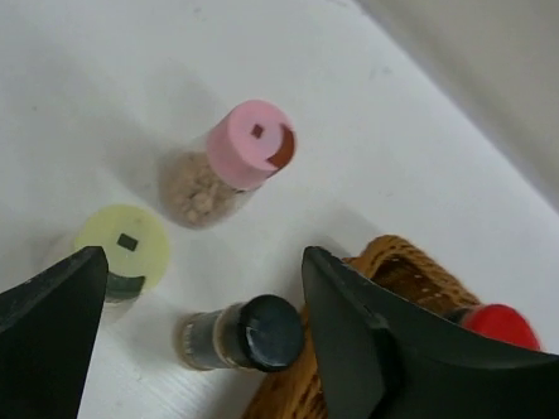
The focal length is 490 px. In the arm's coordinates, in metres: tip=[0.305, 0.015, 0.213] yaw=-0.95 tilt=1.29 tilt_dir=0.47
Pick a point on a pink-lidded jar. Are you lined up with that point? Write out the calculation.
Pink-lidded jar: at (208, 178)
Going straight down, the gripper lands at: (71, 331)
Gap right in the image ≈ 0.064 m
Gap up in the image ≈ 0.092 m
Image right, in the arm's axes = (cos(yaw), sin(yaw)) = (cos(-0.95), sin(-0.95)) = (0.582, -0.813)
Image up, in the arm's axes = (-sin(yaw), cos(yaw)) = (0.813, 0.582)
Move = gap right × image right + gap up × image up = 0.064 × (0.582, -0.813) + 0.092 × (0.813, 0.582) = (0.112, 0.002) m
New position = tip + move = (0.305, 0.015) + (0.112, 0.002) = (0.417, 0.017) m
Distance to move = √(0.112² + 0.002²) = 0.112 m
Lined up (within 0.02 m)? 0.112 ≥ 0.02, so no
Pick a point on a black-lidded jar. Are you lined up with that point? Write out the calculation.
Black-lidded jar: at (256, 335)
Going straight down, the gripper lands at: (71, 331)
Gap right in the image ≈ 0.075 m
Gap up in the image ≈ -0.010 m
Image right, in the arm's axes = (cos(yaw), sin(yaw)) = (cos(-0.95), sin(-0.95)) = (0.582, -0.813)
Image up, in the arm's axes = (-sin(yaw), cos(yaw)) = (0.813, 0.582)
Move = gap right × image right + gap up × image up = 0.075 × (0.582, -0.813) + (-0.010) × (0.813, 0.582) = (0.036, -0.067) m
New position = tip + move = (0.305, 0.015) + (0.036, -0.067) = (0.341, -0.052) m
Distance to move = √(0.036² + (-0.067)²) = 0.076 m
Lined up (within 0.02 m)? 0.076 ≥ 0.02, so no
